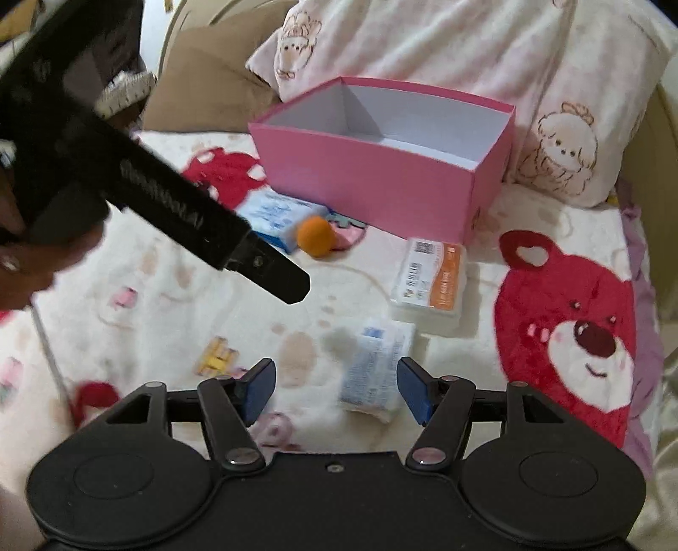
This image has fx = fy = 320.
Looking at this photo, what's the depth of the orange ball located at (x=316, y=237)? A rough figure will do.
32 centimeters
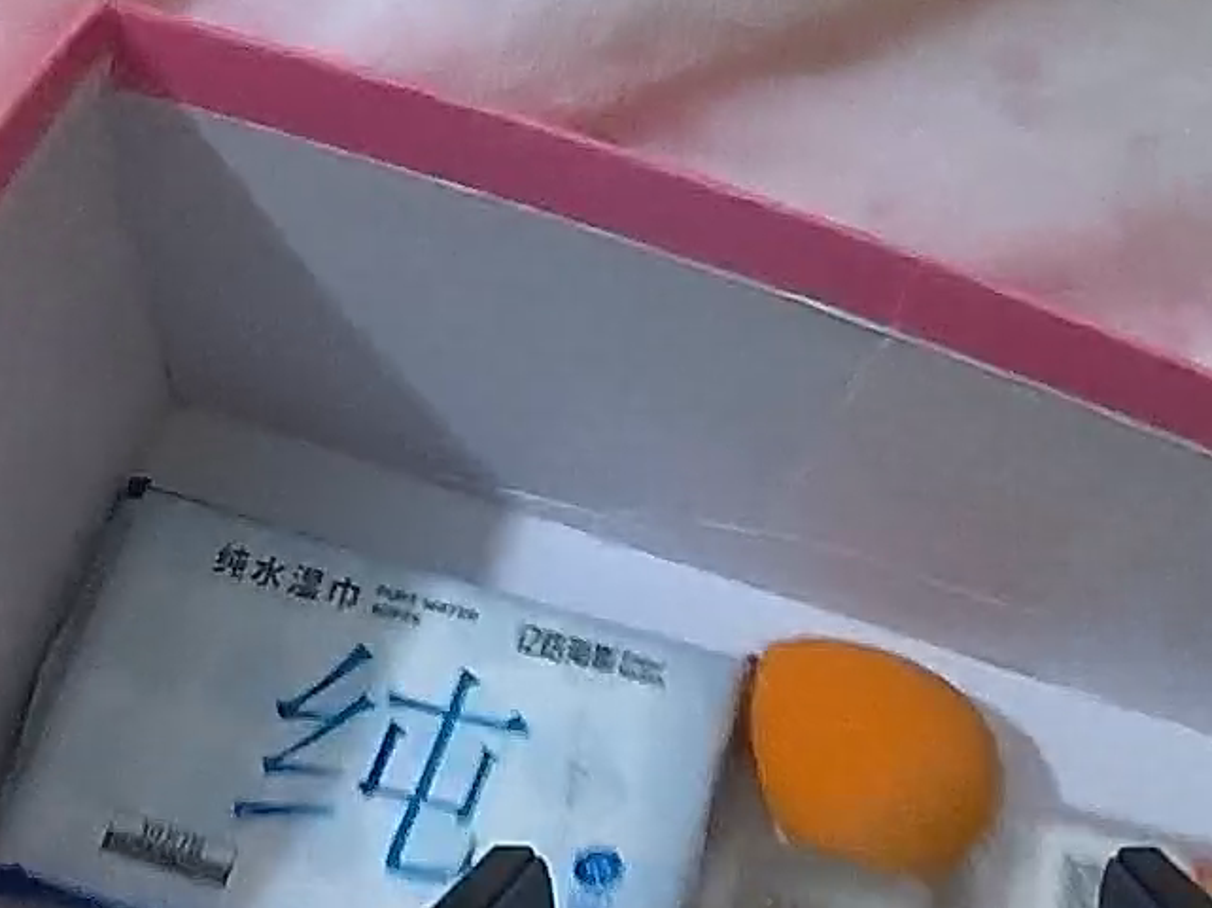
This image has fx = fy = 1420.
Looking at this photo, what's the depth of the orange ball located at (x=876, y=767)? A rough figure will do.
23 centimeters
